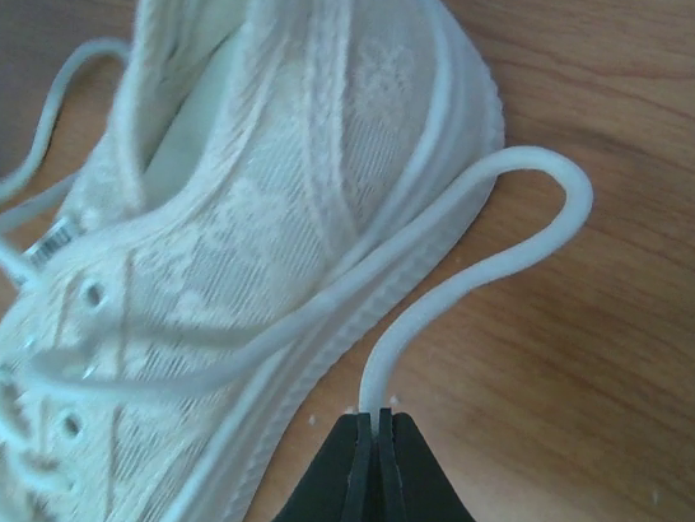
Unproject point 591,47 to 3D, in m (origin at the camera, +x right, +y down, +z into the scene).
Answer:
(0.068, -0.060, 0.136)

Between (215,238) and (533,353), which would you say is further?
(533,353)

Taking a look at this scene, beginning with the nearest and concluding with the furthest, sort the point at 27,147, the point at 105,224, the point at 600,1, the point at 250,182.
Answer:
the point at 250,182, the point at 105,224, the point at 600,1, the point at 27,147

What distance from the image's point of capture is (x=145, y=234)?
3.94 inches

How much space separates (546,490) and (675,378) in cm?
4.3

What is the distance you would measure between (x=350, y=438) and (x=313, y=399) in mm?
76

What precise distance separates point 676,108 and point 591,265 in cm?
4.6

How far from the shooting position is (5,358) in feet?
0.41

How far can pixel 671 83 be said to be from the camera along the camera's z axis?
127 mm

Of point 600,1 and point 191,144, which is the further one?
point 600,1

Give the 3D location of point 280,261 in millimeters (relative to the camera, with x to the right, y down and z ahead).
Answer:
(-13, 0, 100)

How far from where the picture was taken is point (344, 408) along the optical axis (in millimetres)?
151

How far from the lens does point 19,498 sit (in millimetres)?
123

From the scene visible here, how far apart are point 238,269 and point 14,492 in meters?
0.09

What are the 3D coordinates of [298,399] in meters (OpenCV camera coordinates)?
(-0.014, 0.039, 0.143)

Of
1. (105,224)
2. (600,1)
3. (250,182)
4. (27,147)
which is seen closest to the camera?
(250,182)

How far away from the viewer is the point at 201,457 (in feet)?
0.38

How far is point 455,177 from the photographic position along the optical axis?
121 millimetres

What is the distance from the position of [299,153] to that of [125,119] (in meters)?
0.04

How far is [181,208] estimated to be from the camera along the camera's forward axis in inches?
3.82

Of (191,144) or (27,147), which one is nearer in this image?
(191,144)

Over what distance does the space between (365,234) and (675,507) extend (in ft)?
0.32

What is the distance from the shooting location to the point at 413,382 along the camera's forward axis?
143 millimetres
